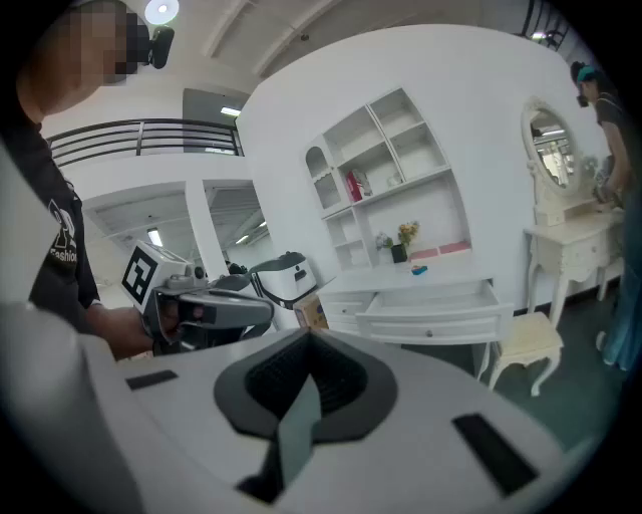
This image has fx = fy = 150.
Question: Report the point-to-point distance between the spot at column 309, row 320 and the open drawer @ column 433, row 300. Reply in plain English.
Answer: Going straight from the spot at column 309, row 320 to the open drawer @ column 433, row 300 covers 826 mm.

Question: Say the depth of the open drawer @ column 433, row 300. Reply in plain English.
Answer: The open drawer @ column 433, row 300 lies at roughly 640 mm from the camera.

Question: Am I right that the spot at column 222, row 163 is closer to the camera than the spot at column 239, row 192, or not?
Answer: yes

